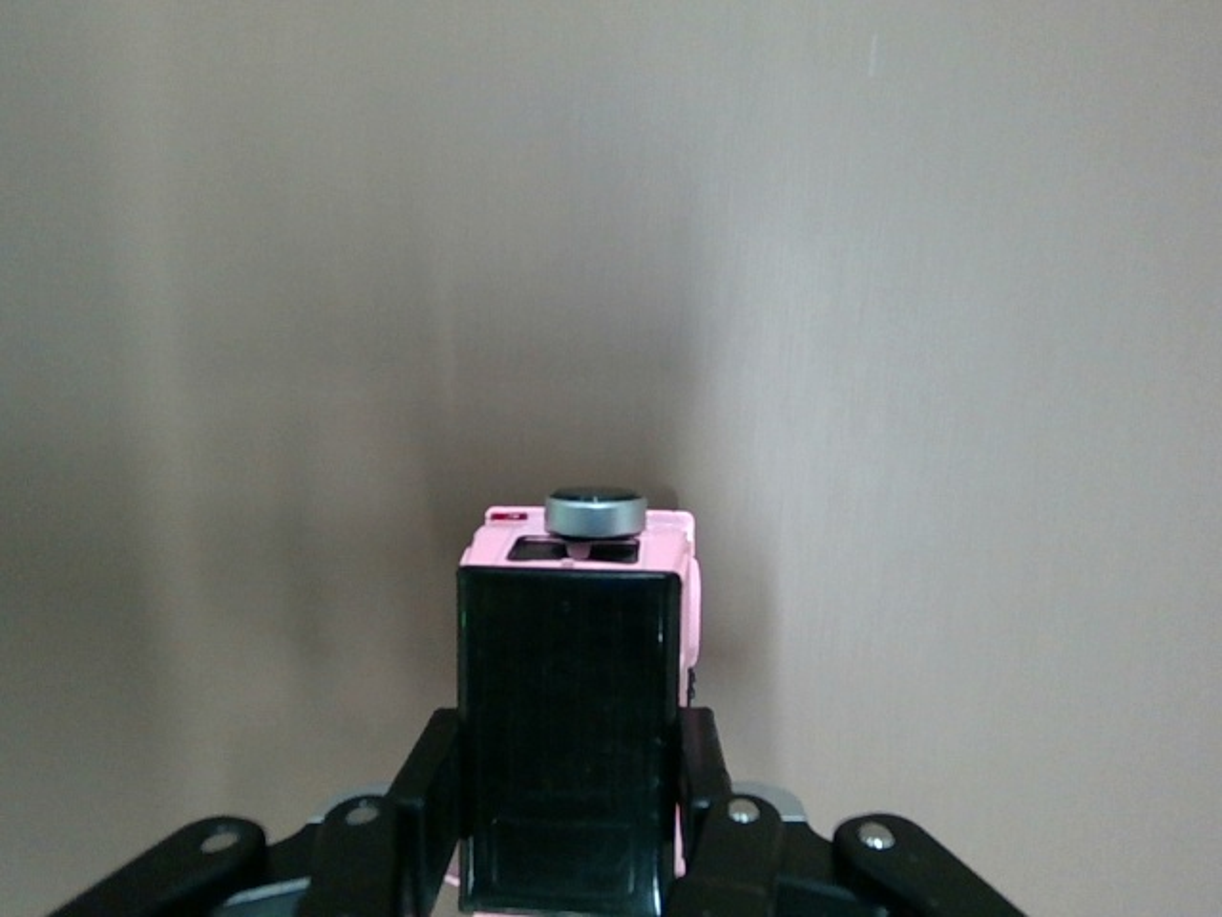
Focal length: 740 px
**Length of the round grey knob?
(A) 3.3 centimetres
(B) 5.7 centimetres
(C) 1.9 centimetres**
(C)

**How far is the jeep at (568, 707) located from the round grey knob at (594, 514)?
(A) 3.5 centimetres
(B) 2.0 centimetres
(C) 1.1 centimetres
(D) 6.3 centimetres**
(A)

